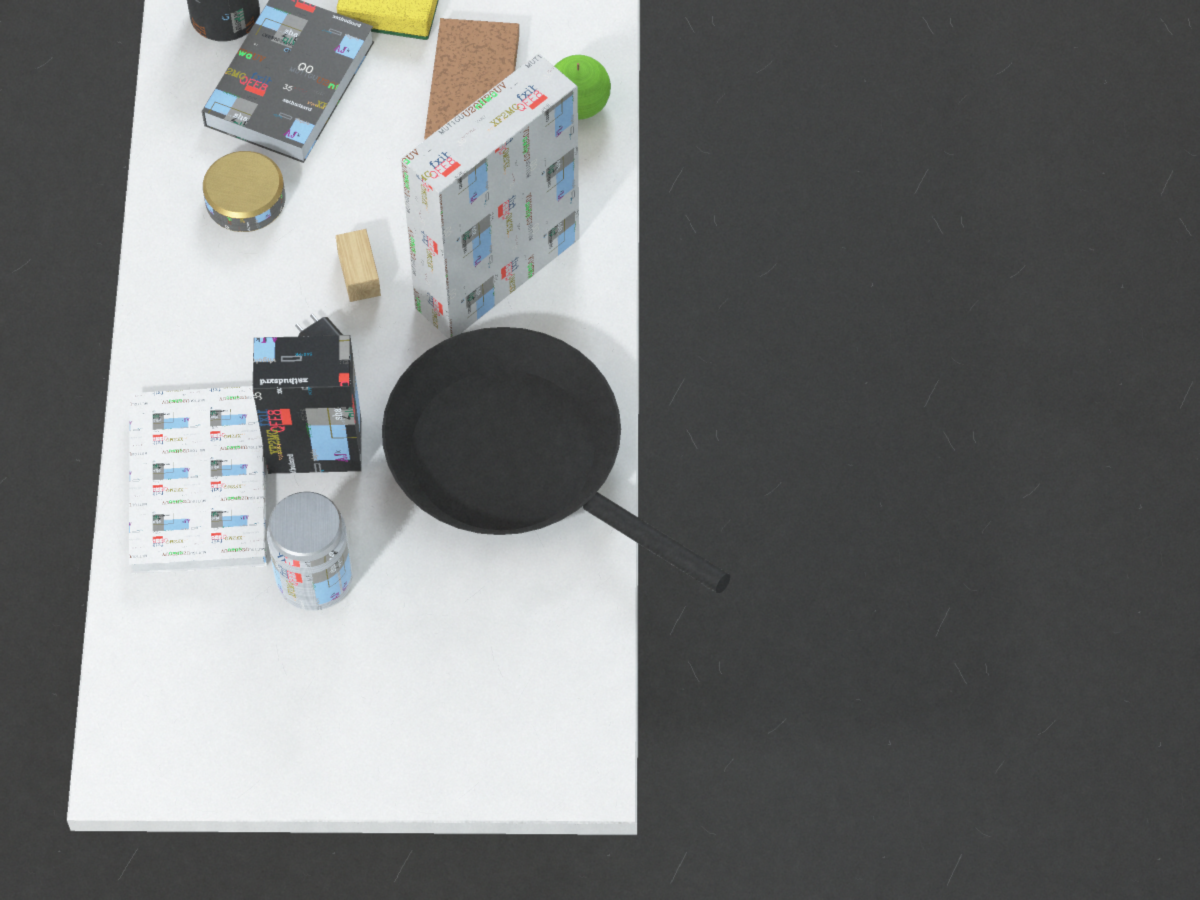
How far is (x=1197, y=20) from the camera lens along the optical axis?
4316 millimetres

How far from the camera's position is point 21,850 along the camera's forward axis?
12.281 feet

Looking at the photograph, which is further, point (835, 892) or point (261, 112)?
point (835, 892)

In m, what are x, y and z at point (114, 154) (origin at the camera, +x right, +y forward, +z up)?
(-0.628, 4.215, 0.382)

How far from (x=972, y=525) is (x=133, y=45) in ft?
4.220

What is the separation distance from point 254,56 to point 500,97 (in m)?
0.435

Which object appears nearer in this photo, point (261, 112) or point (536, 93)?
point (536, 93)

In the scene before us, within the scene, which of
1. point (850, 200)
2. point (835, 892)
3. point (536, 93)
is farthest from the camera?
point (850, 200)

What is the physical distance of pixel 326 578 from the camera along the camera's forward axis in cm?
315.6

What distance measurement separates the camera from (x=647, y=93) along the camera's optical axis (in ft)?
13.977

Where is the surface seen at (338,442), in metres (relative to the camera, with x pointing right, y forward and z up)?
(-0.260, 3.236, 0.007)

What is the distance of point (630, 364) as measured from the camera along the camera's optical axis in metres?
3.351

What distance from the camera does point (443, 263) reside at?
3.236 meters

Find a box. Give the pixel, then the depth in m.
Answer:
(307,403), 3.167 m

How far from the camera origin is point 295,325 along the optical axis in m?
3.358

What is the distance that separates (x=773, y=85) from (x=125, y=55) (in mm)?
854

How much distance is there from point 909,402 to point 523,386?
837 millimetres

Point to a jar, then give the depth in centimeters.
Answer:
(309, 551), 311.2 centimeters

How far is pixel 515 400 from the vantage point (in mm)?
3325
